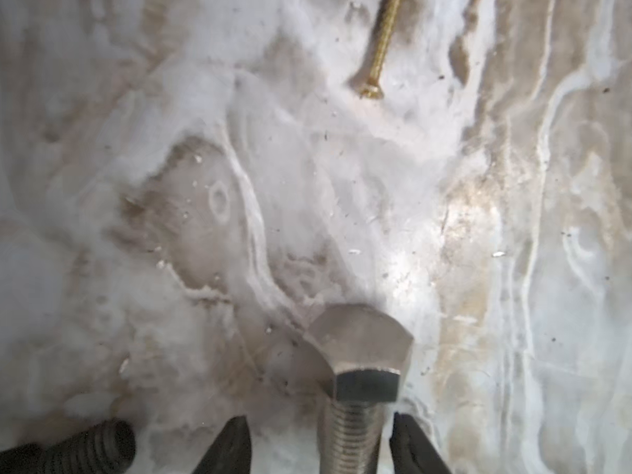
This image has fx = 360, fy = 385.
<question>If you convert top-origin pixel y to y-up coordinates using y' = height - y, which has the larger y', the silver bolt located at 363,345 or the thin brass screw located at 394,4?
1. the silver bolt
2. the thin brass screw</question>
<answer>2</answer>
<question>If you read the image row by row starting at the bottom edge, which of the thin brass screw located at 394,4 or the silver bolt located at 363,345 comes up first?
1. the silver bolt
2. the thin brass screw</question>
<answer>1</answer>
